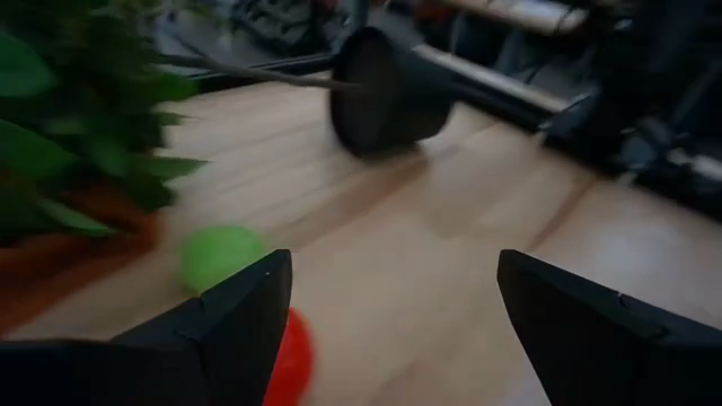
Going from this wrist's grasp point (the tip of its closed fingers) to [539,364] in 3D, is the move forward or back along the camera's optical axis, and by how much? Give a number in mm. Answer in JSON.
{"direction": "back", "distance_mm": 23}

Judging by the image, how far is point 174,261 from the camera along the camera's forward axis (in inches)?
9.69

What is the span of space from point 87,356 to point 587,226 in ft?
1.335

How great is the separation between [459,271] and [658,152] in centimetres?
34.1

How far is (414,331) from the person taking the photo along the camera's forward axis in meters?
0.235

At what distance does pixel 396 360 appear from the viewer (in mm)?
217

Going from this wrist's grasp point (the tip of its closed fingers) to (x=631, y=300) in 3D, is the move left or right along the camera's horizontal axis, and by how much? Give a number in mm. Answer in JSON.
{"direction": "right", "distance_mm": 43}

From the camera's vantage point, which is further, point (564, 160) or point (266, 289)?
point (564, 160)

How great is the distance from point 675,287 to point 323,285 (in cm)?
30.1

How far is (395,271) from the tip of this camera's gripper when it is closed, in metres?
0.166

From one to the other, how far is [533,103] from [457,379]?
0.491 metres

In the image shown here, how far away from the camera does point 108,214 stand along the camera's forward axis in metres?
0.231

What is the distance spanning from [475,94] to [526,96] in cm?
10.1

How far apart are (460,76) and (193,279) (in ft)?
1.829

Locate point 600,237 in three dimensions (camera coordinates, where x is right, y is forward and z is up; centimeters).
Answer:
(22.7, 34.7, -2.9)

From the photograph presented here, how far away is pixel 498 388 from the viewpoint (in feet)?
0.701

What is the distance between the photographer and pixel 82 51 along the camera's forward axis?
16.2 cm

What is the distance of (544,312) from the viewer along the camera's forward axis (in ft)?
0.276

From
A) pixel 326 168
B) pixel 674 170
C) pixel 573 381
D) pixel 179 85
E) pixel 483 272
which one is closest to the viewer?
pixel 573 381

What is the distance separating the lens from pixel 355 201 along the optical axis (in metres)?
0.330

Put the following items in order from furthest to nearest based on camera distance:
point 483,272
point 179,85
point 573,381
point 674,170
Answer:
point 674,170 > point 483,272 > point 179,85 > point 573,381

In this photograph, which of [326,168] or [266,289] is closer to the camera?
[266,289]

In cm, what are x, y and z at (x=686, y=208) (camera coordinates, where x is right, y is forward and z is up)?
(37.3, 41.8, -0.1)

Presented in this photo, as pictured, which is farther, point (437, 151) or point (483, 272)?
point (437, 151)

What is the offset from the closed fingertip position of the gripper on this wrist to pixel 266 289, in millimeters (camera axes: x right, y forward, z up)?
(-32, -25, 0)

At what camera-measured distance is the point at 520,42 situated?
2.216 meters

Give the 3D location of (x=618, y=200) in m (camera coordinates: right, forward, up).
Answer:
(0.288, 0.409, 0.008)
